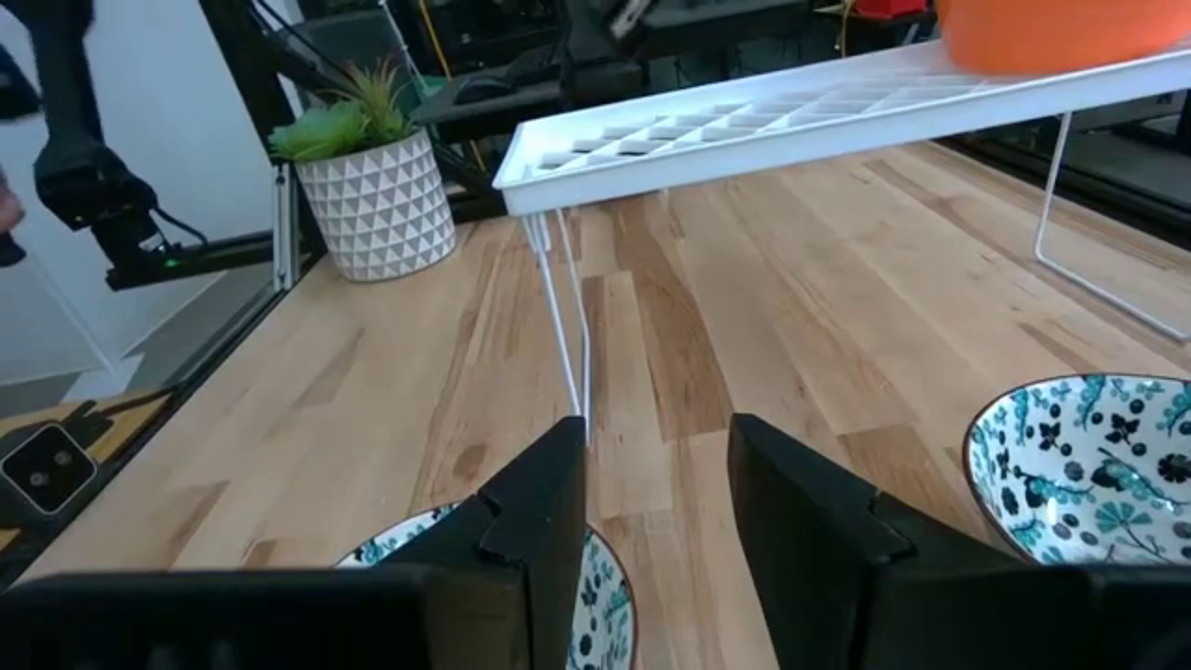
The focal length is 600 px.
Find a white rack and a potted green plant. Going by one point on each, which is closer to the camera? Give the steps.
White rack: pixel (866, 84), depth ≈ 33.1 cm
Potted green plant: pixel (358, 149), depth ≈ 58.4 cm
Depths: 33.1 < 58.4
Closer to the camera: white rack
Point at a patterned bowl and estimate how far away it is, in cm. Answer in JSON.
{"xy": [1076, 445], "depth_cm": 23.3}
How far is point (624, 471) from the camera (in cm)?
31.6
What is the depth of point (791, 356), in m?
0.38
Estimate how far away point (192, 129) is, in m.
2.67
